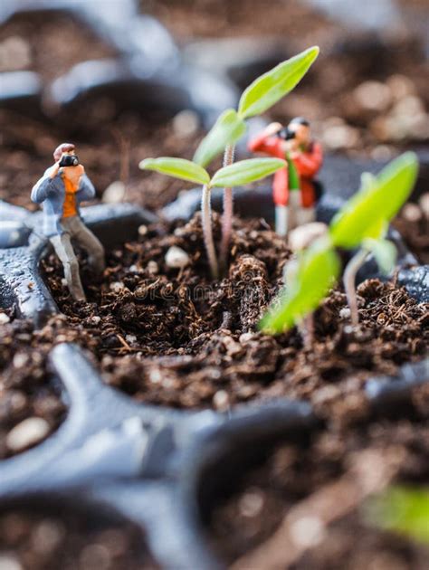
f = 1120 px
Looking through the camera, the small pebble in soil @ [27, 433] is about 5in away.
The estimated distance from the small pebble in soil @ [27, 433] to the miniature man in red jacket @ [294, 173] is 2in.
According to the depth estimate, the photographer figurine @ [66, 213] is 6in from the camera.
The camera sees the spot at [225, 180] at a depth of 6in.
